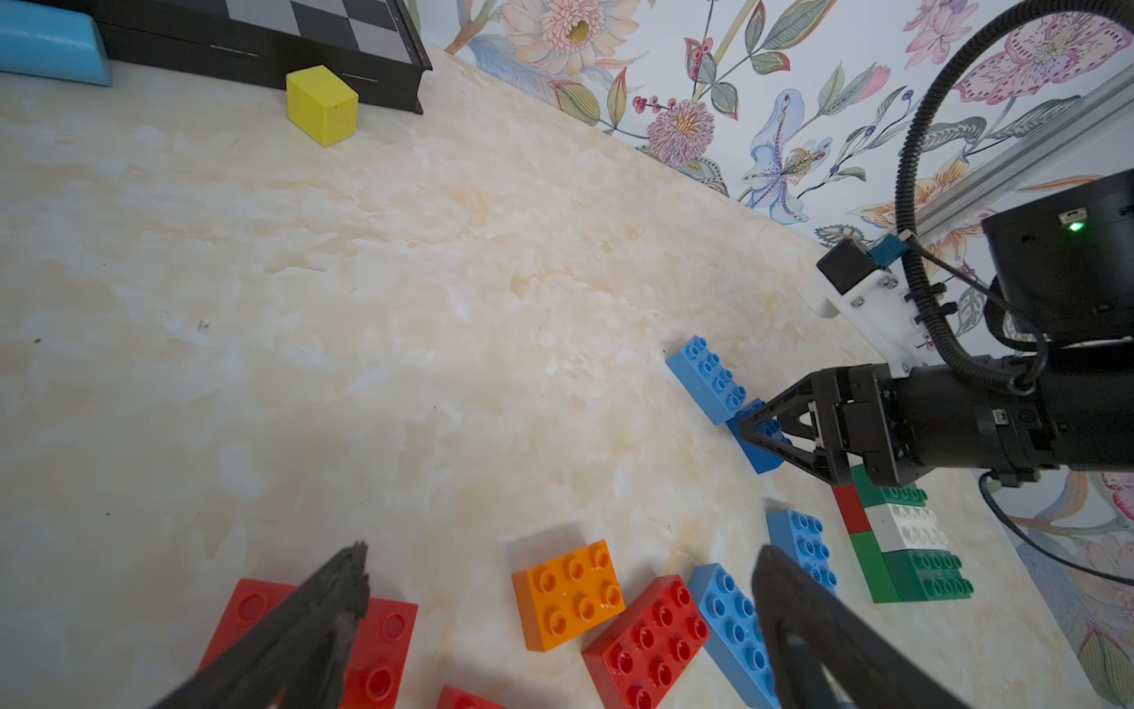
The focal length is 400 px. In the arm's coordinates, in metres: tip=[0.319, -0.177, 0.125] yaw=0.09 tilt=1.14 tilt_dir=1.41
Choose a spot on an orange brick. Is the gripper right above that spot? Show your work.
Orange brick: pixel (569, 594)
Where the gripper would land: (442, 605)
Offset right in the picture: about 0.054 m
Offset up in the picture: about 0.004 m
Picture right, in the arm's axes = (cos(yaw), sin(yaw)) = (cos(0.09), sin(0.09)) = (0.996, 0.090)
Picture up, in the arm's axes = (-sin(yaw), cos(yaw)) = (-0.090, 0.996)
Move = offset right * picture right + offset up * picture up = 0.054 * (0.996, 0.090) + 0.004 * (-0.090, 0.996) = (0.053, 0.009) m
New position = tip + move = (0.319, -0.177) + (0.053, 0.009) = (0.372, -0.168) m
Length of the move = sqrt(0.053^2 + 0.009^2) = 0.054 m
Lined up (within 0.02 m)? 0.054 >= 0.02, so no
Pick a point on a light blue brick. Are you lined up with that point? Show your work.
Light blue brick: pixel (793, 530)
Where the gripper would land: (442, 605)
Offset right in the picture: about 0.229 m
Offset up in the picture: about 0.047 m
Picture right, in the arm's axes = (cos(yaw), sin(yaw)) = (cos(0.09), sin(0.09)) = (0.996, 0.090)
Picture up, in the arm's axes = (-sin(yaw), cos(yaw)) = (-0.090, 0.996)
Move = offset right * picture right + offset up * picture up = 0.229 * (0.996, 0.090) + 0.047 * (-0.090, 0.996) = (0.224, 0.067) m
New position = tip + move = (0.319, -0.177) + (0.224, 0.067) = (0.543, -0.110) m
Length of the move = sqrt(0.224^2 + 0.067^2) = 0.234 m
Lined up (within 0.02 m)? 0.234 >= 0.02, so no
